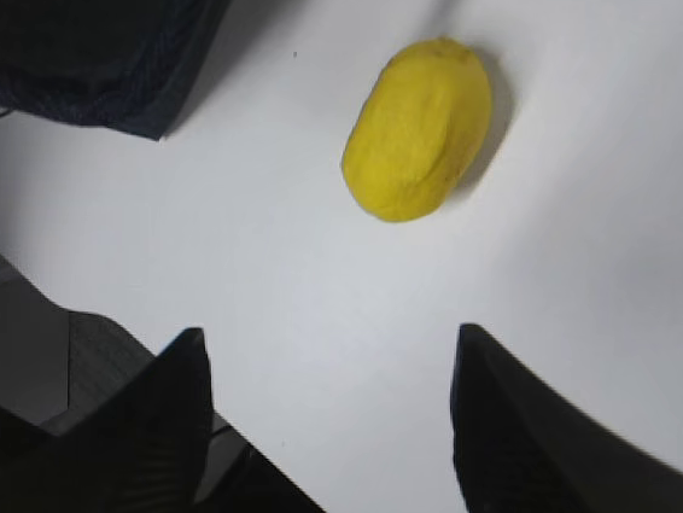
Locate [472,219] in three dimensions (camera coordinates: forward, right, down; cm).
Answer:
(24.1, 5.3, -1.5)

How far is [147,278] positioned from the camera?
335mm

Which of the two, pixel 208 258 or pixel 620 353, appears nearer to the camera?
pixel 620 353

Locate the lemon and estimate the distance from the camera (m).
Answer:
[418, 129], 0.202 m

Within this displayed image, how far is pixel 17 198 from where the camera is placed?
37.4 cm

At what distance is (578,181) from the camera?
0.22m

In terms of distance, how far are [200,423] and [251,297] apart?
19.4 centimetres

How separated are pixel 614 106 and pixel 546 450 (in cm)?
16.8

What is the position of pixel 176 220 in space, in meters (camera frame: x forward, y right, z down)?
(0.315, -0.088, -0.019)

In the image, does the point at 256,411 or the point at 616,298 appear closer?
the point at 616,298

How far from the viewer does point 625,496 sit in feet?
0.22

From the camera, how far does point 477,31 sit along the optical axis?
0.734 feet

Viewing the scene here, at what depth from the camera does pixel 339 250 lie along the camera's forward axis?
27.3cm

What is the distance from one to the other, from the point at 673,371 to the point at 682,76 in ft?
0.34

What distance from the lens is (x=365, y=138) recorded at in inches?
8.29

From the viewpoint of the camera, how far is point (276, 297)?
296 mm

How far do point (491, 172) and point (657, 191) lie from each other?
0.188 ft

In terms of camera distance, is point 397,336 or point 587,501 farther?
point 397,336

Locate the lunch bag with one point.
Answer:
(88, 41)
